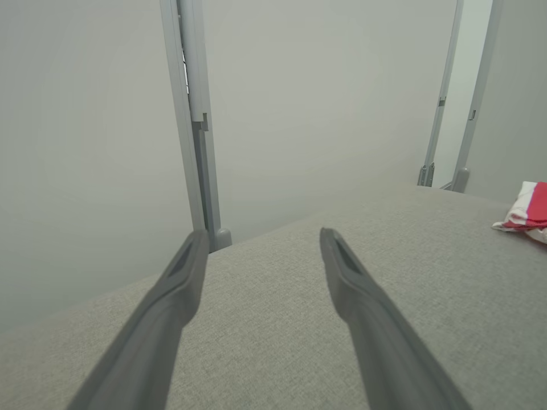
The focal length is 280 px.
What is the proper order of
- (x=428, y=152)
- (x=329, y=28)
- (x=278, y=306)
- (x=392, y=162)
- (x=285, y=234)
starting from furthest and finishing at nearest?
(x=428, y=152) > (x=392, y=162) > (x=329, y=28) > (x=285, y=234) > (x=278, y=306)

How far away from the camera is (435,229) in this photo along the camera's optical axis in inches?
14.34

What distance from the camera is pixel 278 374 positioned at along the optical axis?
0.578ft

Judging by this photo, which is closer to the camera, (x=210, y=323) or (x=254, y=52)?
(x=210, y=323)

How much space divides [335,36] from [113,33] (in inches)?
19.73

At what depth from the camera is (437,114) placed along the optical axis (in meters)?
1.133

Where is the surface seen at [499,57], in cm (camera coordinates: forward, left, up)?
(93.9, -75.7, 49.7)

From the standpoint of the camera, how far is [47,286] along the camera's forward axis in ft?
1.489

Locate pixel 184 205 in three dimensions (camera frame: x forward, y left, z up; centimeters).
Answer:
(58.4, 18.6, -0.2)

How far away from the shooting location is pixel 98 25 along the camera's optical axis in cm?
40.9

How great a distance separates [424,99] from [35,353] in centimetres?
122.2

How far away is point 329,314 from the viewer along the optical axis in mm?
225

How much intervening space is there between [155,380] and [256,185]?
0.637m

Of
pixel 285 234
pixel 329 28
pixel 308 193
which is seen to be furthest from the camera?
pixel 308 193

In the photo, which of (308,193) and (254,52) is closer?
(254,52)

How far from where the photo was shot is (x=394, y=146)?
3.326 feet

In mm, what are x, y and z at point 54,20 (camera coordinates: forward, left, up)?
(375, 301, 254)

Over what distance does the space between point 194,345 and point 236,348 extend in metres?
0.032

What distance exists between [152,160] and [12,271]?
0.283 m

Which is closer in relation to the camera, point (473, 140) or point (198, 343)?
point (198, 343)

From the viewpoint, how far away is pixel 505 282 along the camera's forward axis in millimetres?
257

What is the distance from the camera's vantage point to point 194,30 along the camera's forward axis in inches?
19.67

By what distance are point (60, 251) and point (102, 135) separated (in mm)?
209
